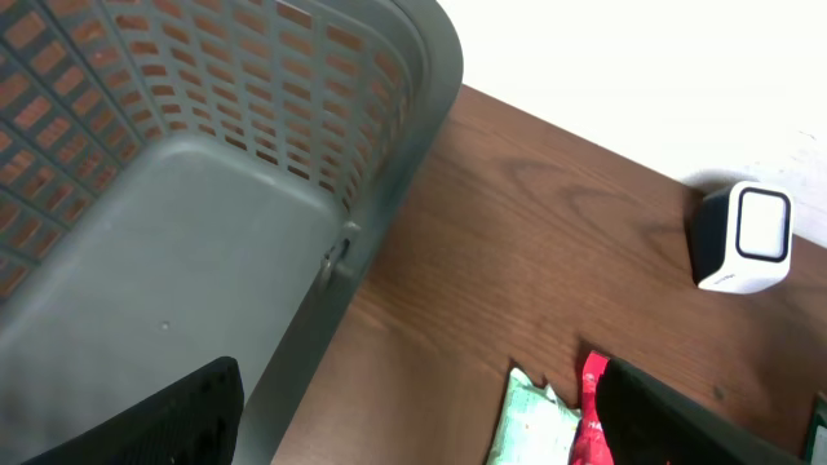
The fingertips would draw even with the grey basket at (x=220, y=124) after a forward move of 36 cm.
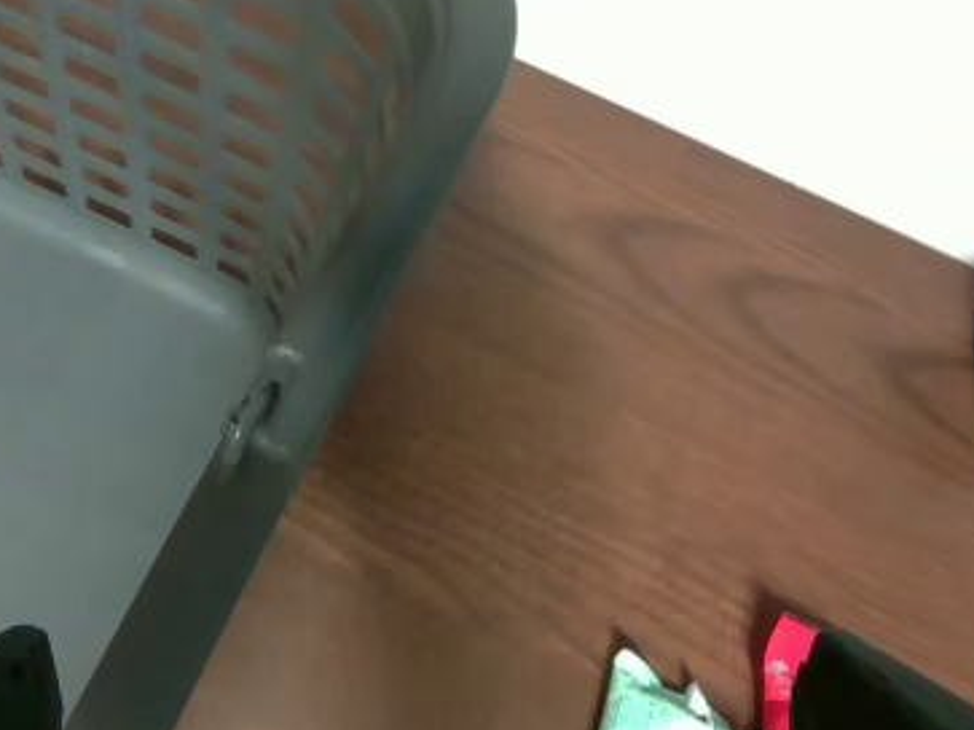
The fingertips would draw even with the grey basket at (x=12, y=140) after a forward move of 37 cm.
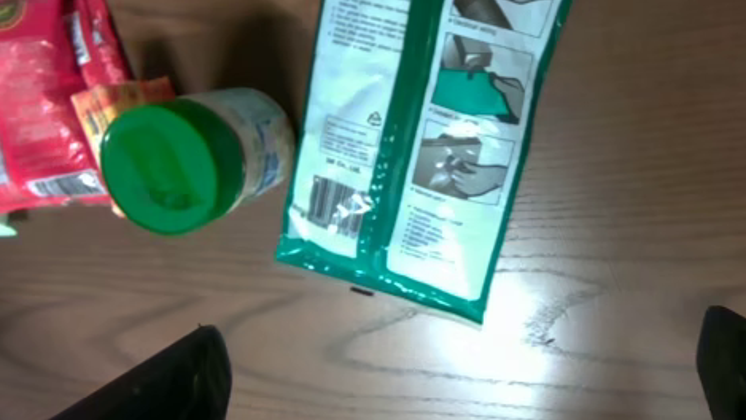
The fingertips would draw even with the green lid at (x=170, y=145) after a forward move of 15 cm.
